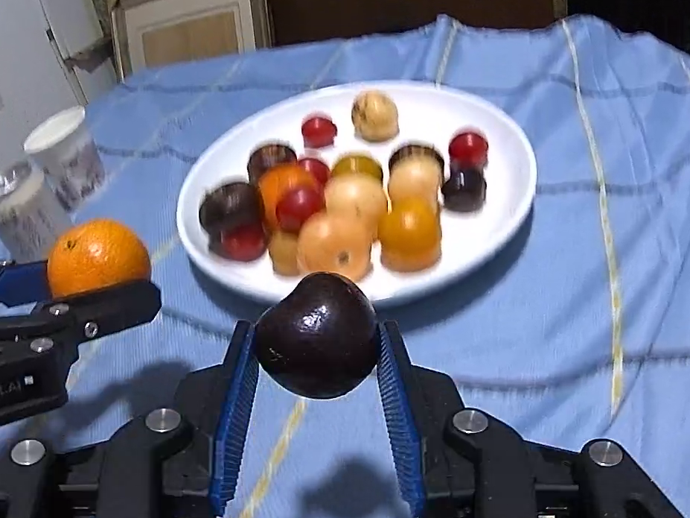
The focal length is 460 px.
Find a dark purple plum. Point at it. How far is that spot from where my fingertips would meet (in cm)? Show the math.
Where the fingertips would meet: at (323, 345), depth ~ 12.9 cm
Dark purple plum: at (318, 337), depth ~ 10.7 cm
Forward = object depth - fingertip depth = 10.7 - 12.9 = -2.2 cm
Right of the fingertips ~ -0.1 cm
Down from the fingertips ~ -0.8 cm
Distance = sqrt(forward**2 + right**2 + down**2) = sqrt((-2.2)**2 + (-0.1)**2 + (-0.8)**2) = 2.3 cm
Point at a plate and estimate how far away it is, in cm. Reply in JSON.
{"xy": [509, 187], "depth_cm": 28.9}
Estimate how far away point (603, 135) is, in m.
0.339
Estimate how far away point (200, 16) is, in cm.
133.8
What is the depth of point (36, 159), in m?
0.379
